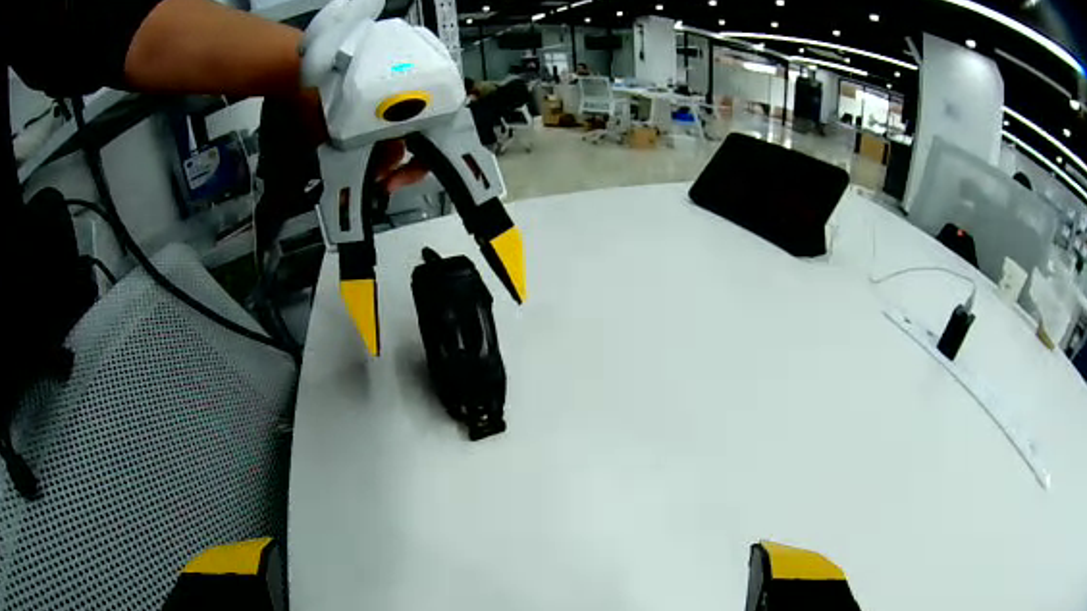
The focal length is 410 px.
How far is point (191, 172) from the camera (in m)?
1.671
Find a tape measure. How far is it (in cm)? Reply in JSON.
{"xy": [461, 338], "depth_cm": 23.8}
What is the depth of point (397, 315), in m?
0.367
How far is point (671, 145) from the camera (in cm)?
366.7
